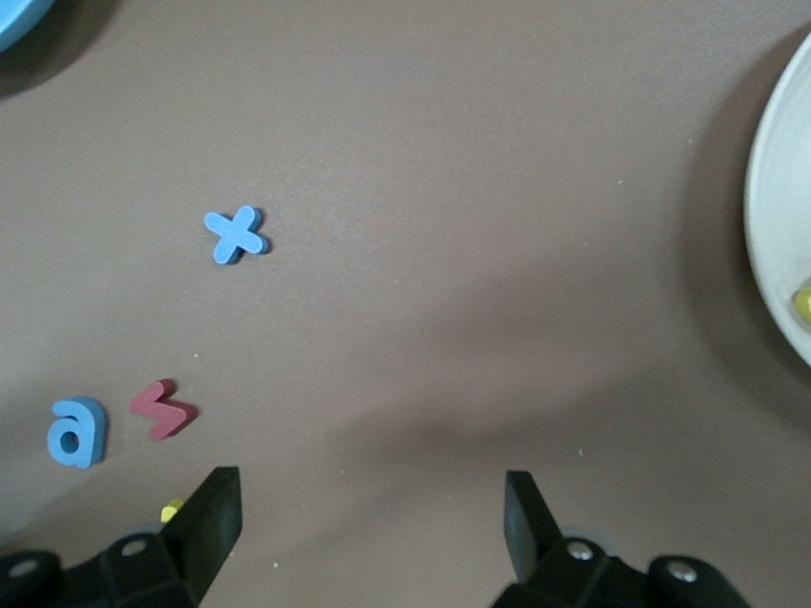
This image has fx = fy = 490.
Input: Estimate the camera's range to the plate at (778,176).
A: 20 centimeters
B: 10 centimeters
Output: A
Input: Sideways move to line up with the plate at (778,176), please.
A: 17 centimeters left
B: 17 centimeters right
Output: B
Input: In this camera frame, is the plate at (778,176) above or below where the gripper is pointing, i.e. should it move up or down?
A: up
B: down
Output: A
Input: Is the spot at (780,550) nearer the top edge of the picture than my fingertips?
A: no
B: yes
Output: A
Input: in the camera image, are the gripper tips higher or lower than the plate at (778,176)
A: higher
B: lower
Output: B
